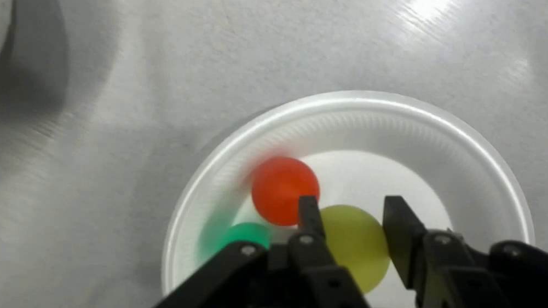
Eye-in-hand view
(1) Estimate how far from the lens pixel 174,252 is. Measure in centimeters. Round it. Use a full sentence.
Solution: The distance between the lens and pixel 174,252 is 23 cm.
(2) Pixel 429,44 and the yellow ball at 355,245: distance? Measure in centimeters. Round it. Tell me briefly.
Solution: Straight-line distance, pixel 429,44 to the yellow ball at 355,245: 14 cm.
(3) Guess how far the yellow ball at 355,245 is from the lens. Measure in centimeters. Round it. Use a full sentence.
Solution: Looking through the camera, the yellow ball at 355,245 is about 16 cm away.
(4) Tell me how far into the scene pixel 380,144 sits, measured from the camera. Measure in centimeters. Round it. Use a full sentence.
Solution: In this image, the depth of pixel 380,144 is roughly 25 cm.
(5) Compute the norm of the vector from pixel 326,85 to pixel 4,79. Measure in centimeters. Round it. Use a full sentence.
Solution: Pixel 4,79 lies at a distance from pixel 326,85 of about 19 cm.
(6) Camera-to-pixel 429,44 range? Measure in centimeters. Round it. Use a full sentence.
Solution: Seen from the camera, pixel 429,44 lies at a depth of 24 cm.
